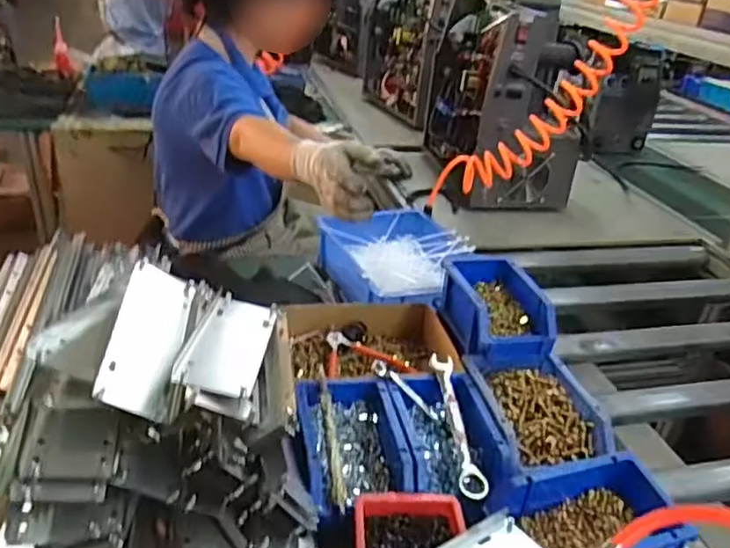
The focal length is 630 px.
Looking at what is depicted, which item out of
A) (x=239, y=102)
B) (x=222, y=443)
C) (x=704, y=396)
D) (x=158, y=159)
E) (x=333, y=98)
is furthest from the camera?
(x=333, y=98)

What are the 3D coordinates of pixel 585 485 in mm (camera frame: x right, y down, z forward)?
(218, 209, 609)

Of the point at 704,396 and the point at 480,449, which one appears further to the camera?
the point at 704,396

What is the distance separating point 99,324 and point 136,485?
0.15 meters

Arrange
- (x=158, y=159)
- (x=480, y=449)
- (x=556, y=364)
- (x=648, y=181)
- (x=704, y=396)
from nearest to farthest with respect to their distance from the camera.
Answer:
(x=480, y=449) → (x=556, y=364) → (x=704, y=396) → (x=158, y=159) → (x=648, y=181)

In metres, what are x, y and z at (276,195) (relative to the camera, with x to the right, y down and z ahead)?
(-0.192, -0.170, 1.402)

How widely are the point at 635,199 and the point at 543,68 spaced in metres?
0.43

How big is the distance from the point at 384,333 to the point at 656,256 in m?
0.85

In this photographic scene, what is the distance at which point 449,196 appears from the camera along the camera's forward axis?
1.44m

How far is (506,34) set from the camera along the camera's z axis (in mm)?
1308

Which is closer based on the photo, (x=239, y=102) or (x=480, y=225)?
(x=239, y=102)

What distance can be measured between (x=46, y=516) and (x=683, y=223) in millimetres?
1454

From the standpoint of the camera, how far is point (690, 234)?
1438 mm

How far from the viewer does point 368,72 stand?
90.41 inches

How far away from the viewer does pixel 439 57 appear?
1.69 m

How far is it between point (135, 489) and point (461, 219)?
1.04m

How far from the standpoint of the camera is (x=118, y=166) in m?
1.77

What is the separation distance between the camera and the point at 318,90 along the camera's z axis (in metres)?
2.25

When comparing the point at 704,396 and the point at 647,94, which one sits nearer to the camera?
the point at 704,396

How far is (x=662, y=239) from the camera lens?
55.86 inches

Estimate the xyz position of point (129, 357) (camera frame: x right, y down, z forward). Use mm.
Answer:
(-196, 70, 532)

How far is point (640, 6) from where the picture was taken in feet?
5.47

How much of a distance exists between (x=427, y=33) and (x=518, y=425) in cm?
150.3
